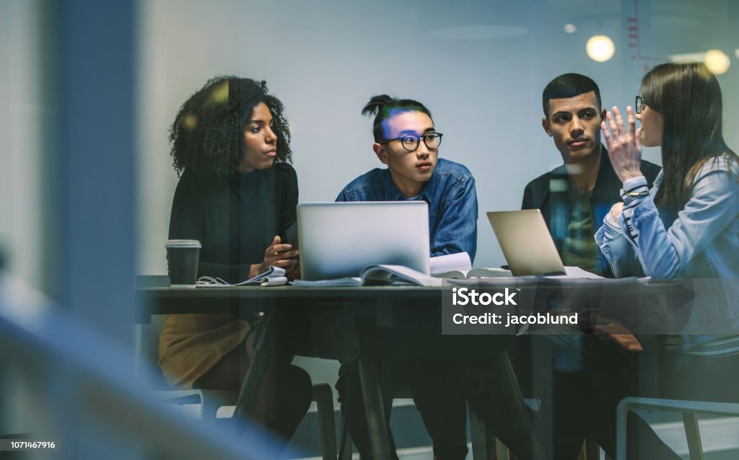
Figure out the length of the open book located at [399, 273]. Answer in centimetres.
My estimate is 38 centimetres.
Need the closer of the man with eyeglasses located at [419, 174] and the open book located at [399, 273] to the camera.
The closer one is the open book.
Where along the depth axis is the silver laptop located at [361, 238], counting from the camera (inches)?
Its depth is about 84 inches.
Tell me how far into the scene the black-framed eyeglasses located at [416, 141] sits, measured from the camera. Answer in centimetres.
Approximately 274 centimetres.
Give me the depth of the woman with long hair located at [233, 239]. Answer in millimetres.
Depth: 2613 millimetres.
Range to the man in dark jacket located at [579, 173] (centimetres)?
I'd say 267 centimetres.
